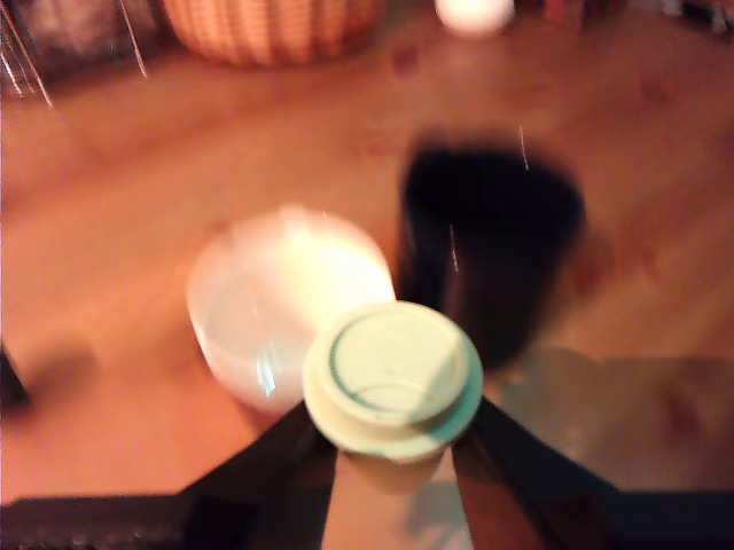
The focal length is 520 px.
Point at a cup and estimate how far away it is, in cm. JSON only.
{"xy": [493, 218], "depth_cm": 28.5}
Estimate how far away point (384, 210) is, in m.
0.365
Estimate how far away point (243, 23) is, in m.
0.454
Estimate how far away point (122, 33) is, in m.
0.466
